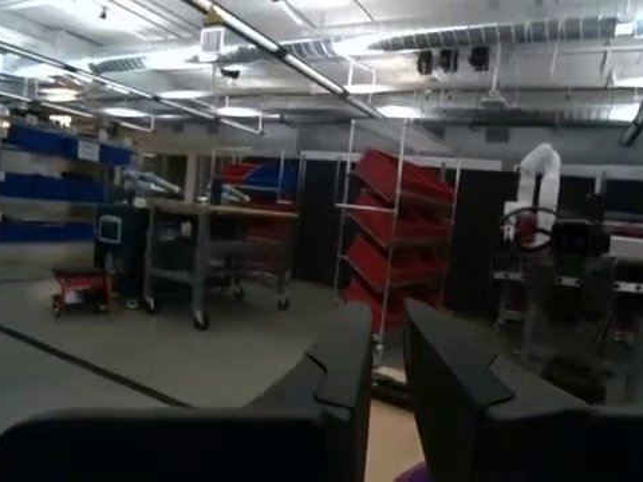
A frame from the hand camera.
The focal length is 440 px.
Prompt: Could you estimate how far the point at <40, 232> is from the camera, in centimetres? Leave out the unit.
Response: 493.5

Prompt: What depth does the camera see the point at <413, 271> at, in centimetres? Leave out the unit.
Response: 349.8

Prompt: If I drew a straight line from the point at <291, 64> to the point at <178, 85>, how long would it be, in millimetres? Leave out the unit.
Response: 1807

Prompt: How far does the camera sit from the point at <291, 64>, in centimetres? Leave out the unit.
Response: 456.8

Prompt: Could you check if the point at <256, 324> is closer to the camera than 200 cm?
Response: No

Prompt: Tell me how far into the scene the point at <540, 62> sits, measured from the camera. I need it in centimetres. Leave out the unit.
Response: 386.3

